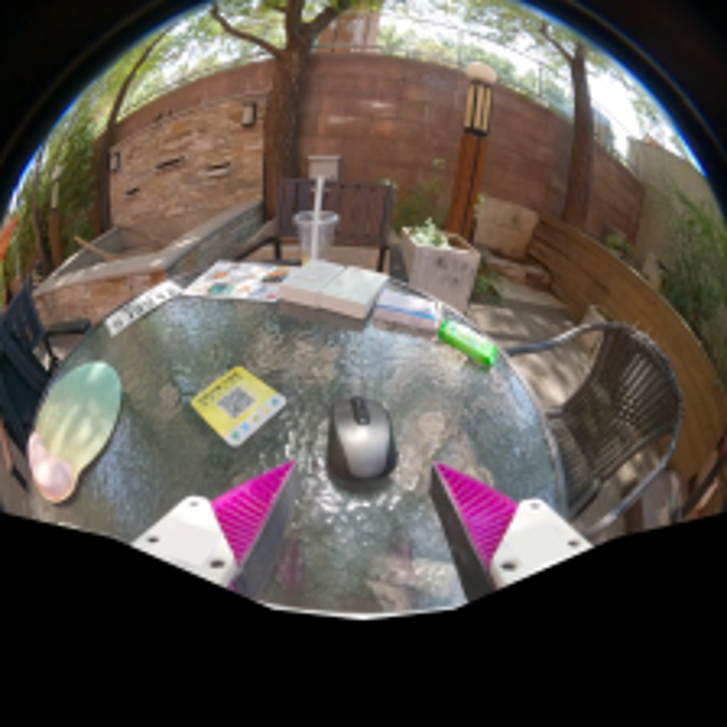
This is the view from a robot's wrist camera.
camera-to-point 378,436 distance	0.24 m
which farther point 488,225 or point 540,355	Point 488,225
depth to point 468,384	0.34 m
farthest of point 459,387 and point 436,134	Point 436,134
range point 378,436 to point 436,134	3.43 m
